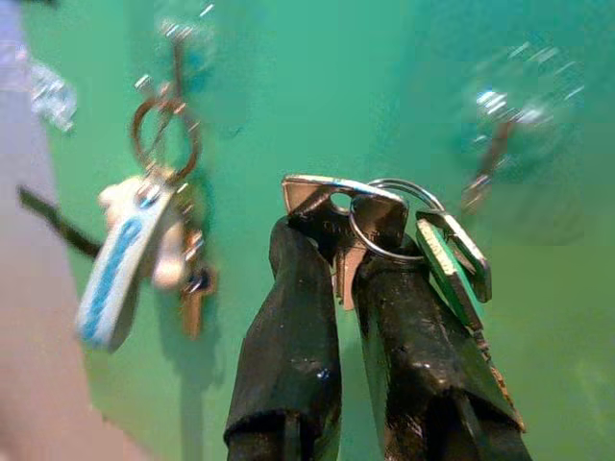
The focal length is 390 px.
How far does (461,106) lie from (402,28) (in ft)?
0.08

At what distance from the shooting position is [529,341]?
0.386 ft

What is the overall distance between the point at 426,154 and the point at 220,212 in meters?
0.08

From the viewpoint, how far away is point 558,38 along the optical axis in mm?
86

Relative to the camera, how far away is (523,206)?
0.341 feet

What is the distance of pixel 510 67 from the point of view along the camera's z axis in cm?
9.3

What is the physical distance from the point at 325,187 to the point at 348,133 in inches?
1.31

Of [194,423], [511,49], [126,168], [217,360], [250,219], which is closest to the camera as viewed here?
[511,49]

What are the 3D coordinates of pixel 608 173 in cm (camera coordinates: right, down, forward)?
(7.3, -1.3, 9.2)

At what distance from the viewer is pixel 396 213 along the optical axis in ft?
0.28

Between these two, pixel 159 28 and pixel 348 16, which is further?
pixel 159 28

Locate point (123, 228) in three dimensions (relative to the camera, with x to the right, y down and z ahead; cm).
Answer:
(-6.6, 0.1, 13.8)

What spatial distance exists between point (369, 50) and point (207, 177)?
7.9 centimetres

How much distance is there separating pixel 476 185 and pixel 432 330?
0.06 meters

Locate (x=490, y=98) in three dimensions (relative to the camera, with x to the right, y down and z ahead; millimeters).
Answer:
(47, -32, 97)

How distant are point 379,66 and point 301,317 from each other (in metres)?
0.07

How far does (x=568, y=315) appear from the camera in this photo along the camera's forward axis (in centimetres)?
11.0

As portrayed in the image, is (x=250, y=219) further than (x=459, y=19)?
Yes

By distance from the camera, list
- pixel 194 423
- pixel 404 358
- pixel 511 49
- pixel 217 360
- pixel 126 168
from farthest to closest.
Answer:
1. pixel 194 423
2. pixel 217 360
3. pixel 126 168
4. pixel 511 49
5. pixel 404 358

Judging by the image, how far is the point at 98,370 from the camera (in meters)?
0.28

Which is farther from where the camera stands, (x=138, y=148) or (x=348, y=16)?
(x=138, y=148)

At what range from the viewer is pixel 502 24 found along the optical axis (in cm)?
9.0

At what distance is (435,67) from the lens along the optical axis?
0.10 m
